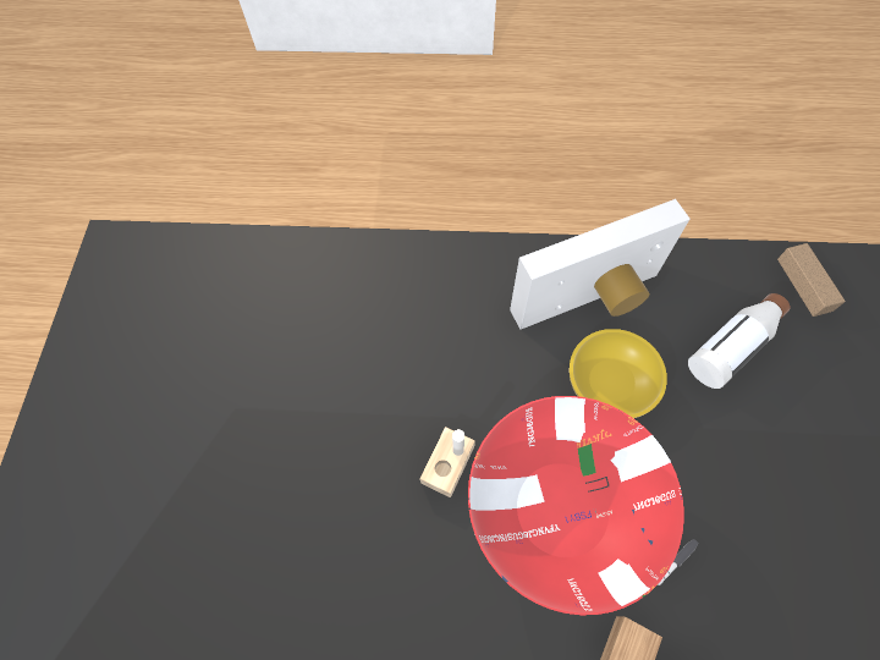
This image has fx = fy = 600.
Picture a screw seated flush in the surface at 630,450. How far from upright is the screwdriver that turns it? 55 deg
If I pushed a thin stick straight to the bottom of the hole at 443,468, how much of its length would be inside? 0.6 in
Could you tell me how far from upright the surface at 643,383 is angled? 57 deg
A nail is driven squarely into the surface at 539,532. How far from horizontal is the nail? 90 deg
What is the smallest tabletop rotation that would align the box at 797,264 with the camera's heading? 13 deg
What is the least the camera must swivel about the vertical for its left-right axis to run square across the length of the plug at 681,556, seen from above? 52 deg
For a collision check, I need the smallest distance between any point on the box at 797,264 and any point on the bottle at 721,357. 1.7 in
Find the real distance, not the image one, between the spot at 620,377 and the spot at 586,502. 6.2 in
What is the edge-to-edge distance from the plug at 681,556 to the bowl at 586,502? 1.7 in
